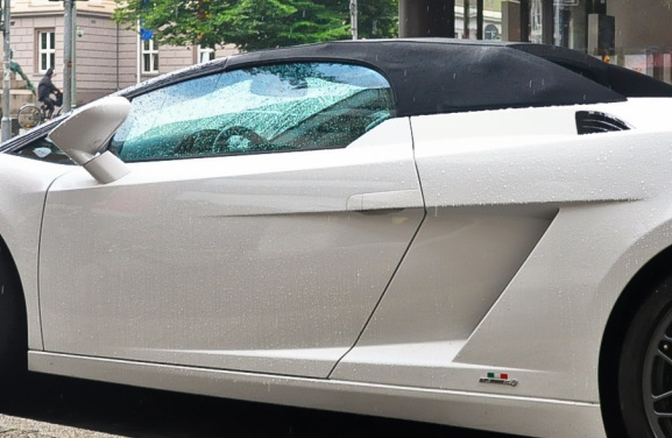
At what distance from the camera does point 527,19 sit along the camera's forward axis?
1880 centimetres

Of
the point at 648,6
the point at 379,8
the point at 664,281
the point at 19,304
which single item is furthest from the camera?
the point at 379,8

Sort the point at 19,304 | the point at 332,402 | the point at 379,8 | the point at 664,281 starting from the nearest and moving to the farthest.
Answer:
the point at 664,281 < the point at 332,402 < the point at 19,304 < the point at 379,8

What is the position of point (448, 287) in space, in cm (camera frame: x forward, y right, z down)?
(351, 31, 19)

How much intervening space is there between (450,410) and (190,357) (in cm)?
90

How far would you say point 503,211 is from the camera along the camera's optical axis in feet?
11.2

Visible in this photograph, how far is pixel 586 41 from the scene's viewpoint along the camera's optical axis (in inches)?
721

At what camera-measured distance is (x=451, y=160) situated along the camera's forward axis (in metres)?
3.52

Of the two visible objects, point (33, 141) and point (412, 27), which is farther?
point (412, 27)

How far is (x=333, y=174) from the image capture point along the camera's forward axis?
12.2ft

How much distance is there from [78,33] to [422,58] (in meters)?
53.1

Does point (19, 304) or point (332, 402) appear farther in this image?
point (19, 304)

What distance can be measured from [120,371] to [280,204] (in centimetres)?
83

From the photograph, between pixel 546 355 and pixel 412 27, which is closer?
pixel 546 355

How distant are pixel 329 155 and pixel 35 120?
2797 cm

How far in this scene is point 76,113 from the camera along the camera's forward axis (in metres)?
4.17

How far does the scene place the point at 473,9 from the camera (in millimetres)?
19137

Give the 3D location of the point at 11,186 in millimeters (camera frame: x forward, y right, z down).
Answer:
(4462, -1097, -113)

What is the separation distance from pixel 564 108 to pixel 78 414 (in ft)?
6.88

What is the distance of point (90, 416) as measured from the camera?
14.9 feet

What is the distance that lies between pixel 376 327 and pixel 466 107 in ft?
2.22

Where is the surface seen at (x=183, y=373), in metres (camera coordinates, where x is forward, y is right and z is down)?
(4.03, -0.46, 0.47)

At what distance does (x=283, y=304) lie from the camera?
3.81 meters
